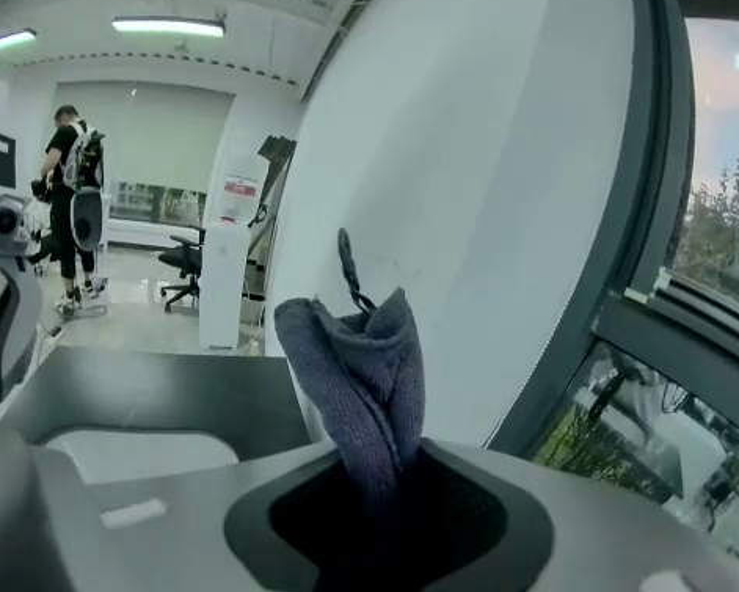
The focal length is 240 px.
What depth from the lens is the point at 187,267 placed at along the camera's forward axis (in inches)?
71.84

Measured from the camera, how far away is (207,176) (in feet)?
10.649

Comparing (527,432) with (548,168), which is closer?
(548,168)

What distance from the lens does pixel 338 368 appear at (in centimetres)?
8.8

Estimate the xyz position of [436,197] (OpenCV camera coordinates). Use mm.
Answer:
(59, -90, 202)

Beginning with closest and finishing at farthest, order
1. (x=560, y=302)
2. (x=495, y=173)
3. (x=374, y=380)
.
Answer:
(x=374, y=380) → (x=495, y=173) → (x=560, y=302)

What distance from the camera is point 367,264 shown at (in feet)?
0.991

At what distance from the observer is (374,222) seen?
0.985ft

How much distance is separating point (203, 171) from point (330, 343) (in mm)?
4498

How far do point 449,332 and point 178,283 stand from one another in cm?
269.0

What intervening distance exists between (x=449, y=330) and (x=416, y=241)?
0.090 m

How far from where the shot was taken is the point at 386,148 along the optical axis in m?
0.318

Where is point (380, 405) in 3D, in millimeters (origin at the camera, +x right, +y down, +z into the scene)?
(4, 42, 84)

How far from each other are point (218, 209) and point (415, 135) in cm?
158.0

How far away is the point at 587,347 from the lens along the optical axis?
293 millimetres

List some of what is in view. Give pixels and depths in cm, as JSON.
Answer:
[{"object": "cloth", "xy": [355, 372], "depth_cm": 8.9}]

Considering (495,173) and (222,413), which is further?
(222,413)

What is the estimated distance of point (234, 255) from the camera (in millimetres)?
1406
